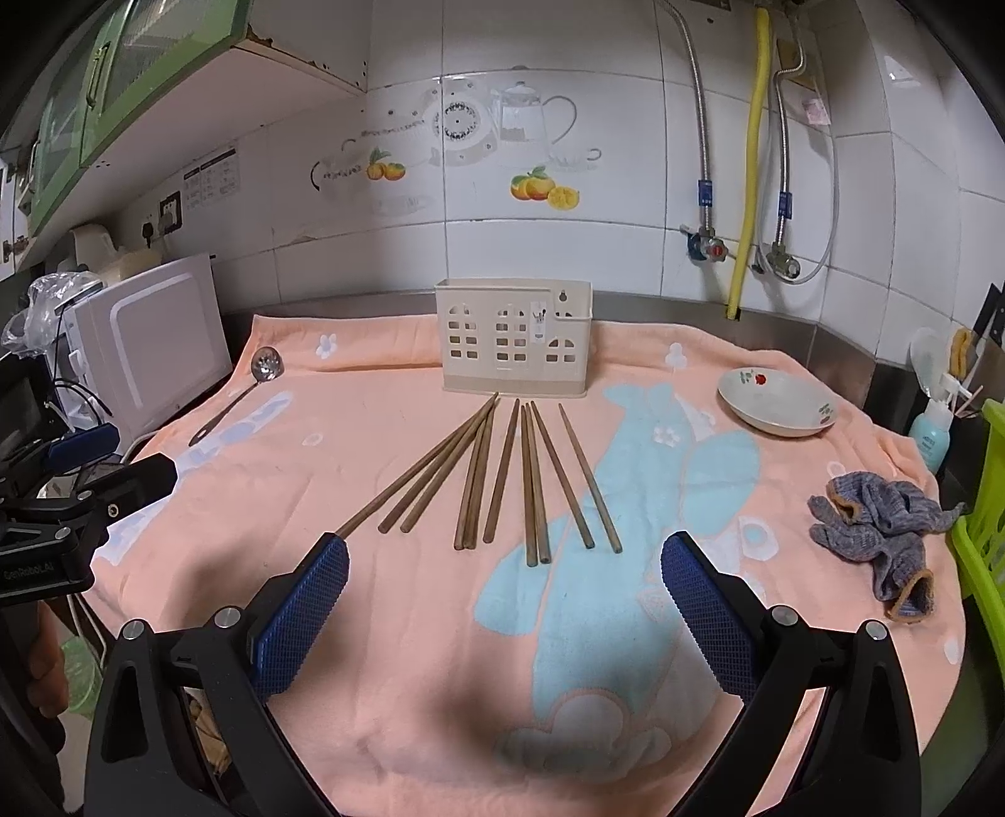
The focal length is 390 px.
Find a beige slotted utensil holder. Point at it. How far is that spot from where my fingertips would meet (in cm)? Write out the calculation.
Where the fingertips would meet: at (504, 534), depth ~ 12.9 cm
Beige slotted utensil holder: at (514, 337), depth ~ 46.0 cm
Ahead = object depth - fingertip depth = 46.0 - 12.9 = 33.1 cm
Right of the fingertips ~ 1.5 cm
Down from the fingertips ~ -14.6 cm
Total distance = sqrt(ahead**2 + right**2 + down**2) = sqrt(33.1**2 + 1.5**2 + (-14.6)**2) = 36.2 cm
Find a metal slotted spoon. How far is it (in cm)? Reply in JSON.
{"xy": [242, 396], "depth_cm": 52.8}
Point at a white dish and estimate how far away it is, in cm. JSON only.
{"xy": [776, 409], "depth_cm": 43.9}
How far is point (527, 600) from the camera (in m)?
0.24
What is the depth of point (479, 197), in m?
0.49
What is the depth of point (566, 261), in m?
0.53
